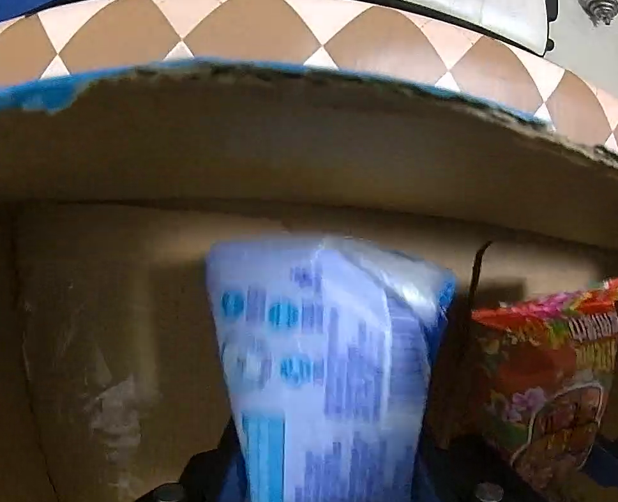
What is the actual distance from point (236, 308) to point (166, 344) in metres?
0.070

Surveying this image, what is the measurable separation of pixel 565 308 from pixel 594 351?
19 mm

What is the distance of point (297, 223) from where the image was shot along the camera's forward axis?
14.6cm

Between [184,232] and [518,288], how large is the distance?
0.487ft

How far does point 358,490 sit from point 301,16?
0.178 meters

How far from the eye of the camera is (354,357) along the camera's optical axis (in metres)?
0.086

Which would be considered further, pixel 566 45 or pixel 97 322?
pixel 566 45

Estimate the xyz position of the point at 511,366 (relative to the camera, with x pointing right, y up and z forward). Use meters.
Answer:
(0.063, -0.034, 0.107)

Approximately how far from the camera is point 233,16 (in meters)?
0.147

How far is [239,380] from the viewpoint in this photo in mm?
88

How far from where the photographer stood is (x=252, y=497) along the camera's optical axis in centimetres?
8.5

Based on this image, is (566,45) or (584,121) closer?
(584,121)

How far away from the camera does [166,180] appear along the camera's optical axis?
0.345ft

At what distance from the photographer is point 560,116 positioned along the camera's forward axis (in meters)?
0.174

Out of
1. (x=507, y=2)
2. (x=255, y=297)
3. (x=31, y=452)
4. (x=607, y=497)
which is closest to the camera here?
(x=255, y=297)

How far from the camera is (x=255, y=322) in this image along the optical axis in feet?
0.289

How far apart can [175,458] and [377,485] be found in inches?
4.12

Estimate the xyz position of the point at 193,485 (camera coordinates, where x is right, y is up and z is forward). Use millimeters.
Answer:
(-26, -50, 72)

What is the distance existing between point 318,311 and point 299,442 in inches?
1.24

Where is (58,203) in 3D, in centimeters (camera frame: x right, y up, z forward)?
(-9.8, 2.2, 13.1)

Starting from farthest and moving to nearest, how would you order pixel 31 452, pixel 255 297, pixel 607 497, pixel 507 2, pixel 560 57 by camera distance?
pixel 560 57 → pixel 507 2 → pixel 607 497 → pixel 31 452 → pixel 255 297

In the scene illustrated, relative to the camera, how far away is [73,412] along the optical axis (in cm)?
13.8

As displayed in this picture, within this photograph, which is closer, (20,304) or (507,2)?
(20,304)
